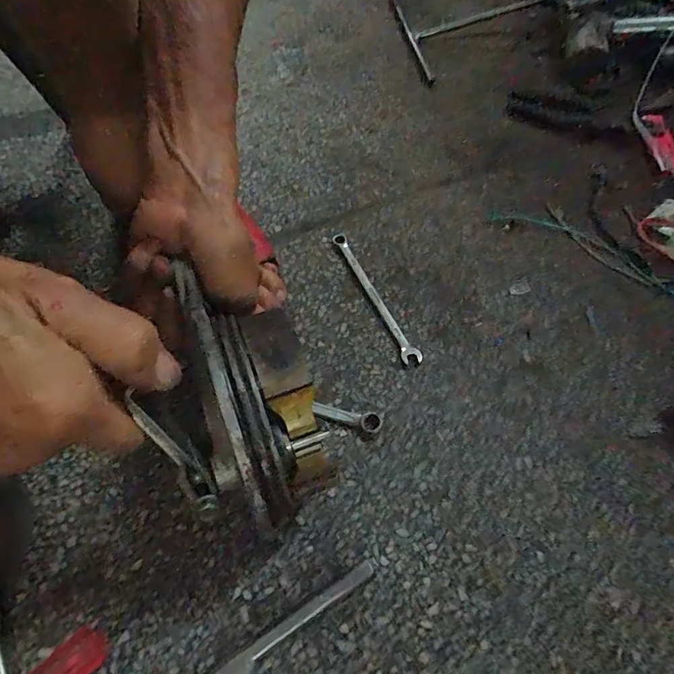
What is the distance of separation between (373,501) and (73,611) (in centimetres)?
19.2

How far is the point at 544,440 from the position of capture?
335 millimetres

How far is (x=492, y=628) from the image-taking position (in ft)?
0.92

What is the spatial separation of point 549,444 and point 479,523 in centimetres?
8.0

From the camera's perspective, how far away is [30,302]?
158mm

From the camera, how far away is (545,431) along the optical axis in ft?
1.11

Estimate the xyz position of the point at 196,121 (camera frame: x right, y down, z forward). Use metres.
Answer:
(-0.080, -0.123, 0.255)

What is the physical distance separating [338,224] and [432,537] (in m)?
0.27

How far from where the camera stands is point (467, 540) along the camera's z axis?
0.30 m

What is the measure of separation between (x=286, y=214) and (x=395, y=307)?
0.459 feet

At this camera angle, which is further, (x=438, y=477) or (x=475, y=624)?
(x=438, y=477)

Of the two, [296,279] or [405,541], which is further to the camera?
[296,279]

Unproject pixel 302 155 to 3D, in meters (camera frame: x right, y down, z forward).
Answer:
(-0.036, -0.188, 0.467)

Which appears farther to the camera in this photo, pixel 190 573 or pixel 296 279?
pixel 296 279

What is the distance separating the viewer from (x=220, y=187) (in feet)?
0.84

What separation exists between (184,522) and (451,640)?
178 millimetres

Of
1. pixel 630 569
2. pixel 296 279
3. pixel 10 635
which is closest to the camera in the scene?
pixel 10 635

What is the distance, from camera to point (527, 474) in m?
0.32

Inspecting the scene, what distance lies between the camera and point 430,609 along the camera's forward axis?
0.929 ft

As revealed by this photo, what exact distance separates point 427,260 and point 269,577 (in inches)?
10.86

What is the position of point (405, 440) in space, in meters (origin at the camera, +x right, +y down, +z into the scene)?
(0.049, 0.073, 0.330)

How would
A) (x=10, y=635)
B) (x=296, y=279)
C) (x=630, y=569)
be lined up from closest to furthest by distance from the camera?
1. (x=10, y=635)
2. (x=630, y=569)
3. (x=296, y=279)

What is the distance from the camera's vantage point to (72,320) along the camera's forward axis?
163 millimetres
